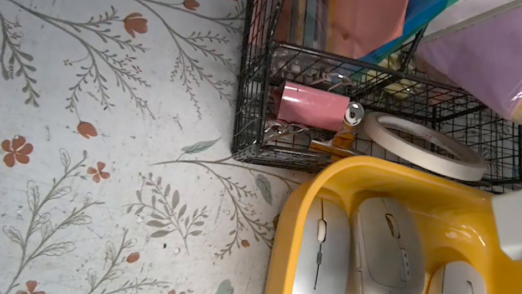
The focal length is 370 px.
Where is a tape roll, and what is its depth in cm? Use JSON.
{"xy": [465, 167], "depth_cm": 25.0}
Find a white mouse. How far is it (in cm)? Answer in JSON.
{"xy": [321, 273], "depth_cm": 25.9}
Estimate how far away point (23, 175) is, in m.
0.226
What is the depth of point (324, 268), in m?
0.260
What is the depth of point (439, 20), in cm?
24.8
